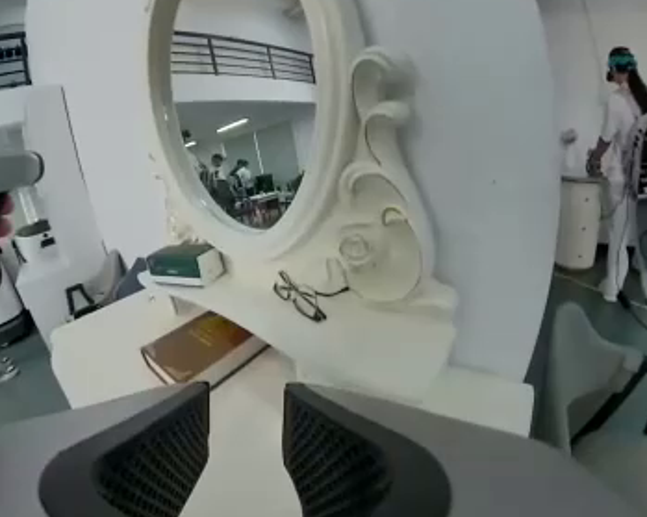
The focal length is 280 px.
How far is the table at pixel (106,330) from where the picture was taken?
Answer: 57.2 cm
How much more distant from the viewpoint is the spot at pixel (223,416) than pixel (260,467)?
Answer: 6.9 cm
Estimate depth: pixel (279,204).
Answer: 48.9 cm
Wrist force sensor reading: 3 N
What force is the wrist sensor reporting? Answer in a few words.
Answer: 3 N at the wrist
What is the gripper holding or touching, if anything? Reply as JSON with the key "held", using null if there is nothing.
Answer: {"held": null}
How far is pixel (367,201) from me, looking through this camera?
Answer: 35.7 cm
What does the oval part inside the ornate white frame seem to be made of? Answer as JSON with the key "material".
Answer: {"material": "glass"}
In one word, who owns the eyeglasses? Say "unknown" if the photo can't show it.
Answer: Unknown
